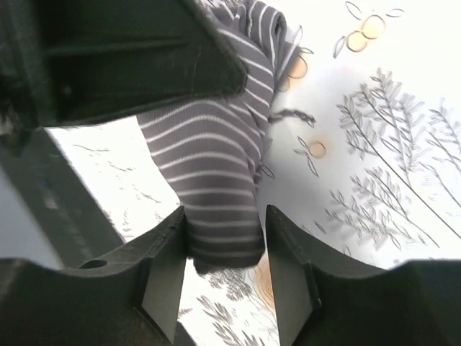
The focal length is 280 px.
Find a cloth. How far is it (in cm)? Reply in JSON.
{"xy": [205, 142], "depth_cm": 12.4}
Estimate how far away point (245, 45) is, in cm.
12.8
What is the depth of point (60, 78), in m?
0.083
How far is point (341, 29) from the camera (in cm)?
12.7
